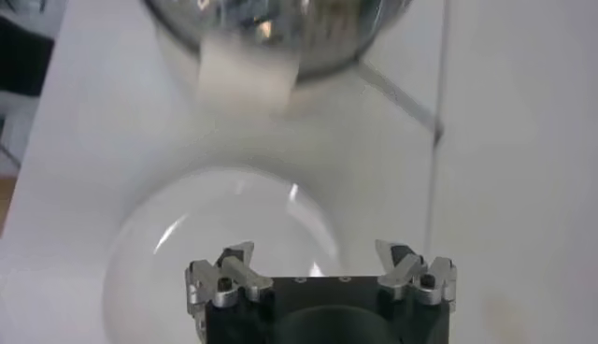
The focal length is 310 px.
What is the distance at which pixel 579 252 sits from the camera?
0.605 m

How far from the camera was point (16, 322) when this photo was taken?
36.0cm

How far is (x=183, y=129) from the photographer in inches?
17.11

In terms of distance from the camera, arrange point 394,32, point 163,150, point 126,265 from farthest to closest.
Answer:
point 394,32
point 163,150
point 126,265

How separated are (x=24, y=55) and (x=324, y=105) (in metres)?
0.811

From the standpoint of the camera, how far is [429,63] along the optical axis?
1.829 ft

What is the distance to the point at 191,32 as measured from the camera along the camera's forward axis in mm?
260

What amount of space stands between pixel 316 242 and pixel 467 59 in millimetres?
448

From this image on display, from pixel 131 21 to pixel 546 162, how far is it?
0.771 meters

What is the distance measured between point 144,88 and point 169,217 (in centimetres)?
18.3

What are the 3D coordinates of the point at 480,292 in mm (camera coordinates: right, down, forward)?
(309, 197, 526)

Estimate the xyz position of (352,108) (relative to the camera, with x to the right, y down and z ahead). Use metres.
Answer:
(0.085, -0.114, 0.509)

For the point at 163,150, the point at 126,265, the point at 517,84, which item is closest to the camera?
the point at 126,265

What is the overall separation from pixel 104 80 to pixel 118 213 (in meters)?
0.181

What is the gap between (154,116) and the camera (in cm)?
42.6

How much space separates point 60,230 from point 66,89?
18.3cm

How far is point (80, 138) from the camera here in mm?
399

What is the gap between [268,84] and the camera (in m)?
0.269

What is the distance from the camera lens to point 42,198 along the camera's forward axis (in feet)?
1.248

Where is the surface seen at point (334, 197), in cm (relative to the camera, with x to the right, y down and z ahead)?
(5.1, 3.1, 48.4)

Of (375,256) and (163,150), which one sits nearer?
(163,150)

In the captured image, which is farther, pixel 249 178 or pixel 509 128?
pixel 509 128
